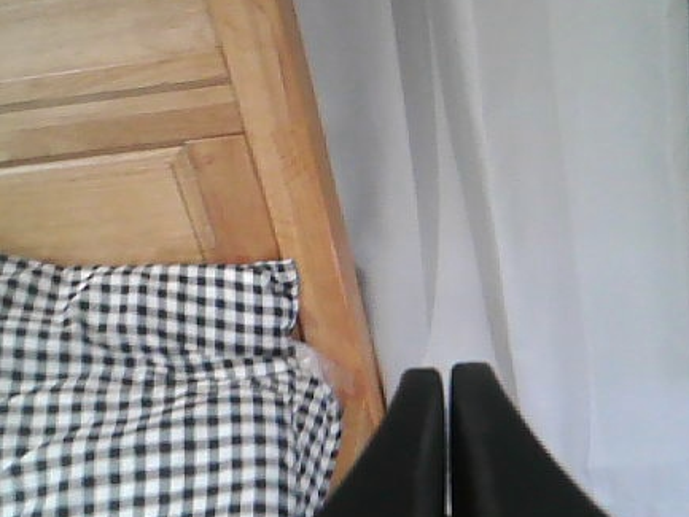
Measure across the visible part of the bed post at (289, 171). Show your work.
Physical span ≈ 7.2 cm
Edge pixels: (260, 179), (328, 163)
Apparent span = √((328 − 260)² + (179 − 163)²) = 70 px
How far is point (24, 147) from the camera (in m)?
0.804
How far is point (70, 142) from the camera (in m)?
0.802
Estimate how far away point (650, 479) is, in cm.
104.0
